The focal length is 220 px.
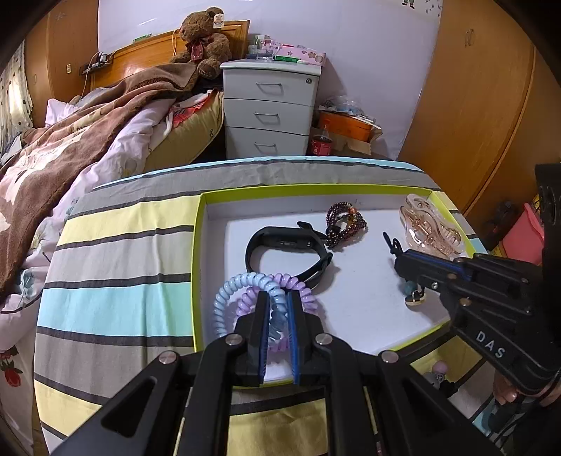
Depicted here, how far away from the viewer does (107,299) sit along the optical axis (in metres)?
0.135

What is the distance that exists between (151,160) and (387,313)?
0.664m

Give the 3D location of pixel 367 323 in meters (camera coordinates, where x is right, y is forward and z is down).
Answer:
(0.068, 0.145, 0.063)

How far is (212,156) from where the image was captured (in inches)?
38.74

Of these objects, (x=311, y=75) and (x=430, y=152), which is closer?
(x=311, y=75)

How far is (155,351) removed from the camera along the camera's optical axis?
119mm

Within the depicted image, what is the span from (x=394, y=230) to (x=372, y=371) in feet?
0.605

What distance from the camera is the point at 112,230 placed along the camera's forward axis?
17.8 cm

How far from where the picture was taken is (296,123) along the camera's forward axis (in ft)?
2.632

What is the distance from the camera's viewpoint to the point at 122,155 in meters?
0.380

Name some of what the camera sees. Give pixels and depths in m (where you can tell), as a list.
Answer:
- purple coil tie (298, 286)
- small charm (414, 293): 0.150 m
- dark bead bracelet (345, 220)
- brown blanket (70, 147)
- black wristband (280, 243): 0.174 m
- striped cloth (122, 280): 0.148 m

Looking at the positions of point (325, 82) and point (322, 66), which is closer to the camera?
point (322, 66)

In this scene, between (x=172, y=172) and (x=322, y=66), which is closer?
(x=172, y=172)

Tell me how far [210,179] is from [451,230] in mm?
275

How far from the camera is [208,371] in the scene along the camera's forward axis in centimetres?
6.0

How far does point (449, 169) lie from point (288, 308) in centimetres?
91.5

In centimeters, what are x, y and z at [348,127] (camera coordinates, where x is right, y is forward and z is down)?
(36.9, 96.0, -58.8)

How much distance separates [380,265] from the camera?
180mm
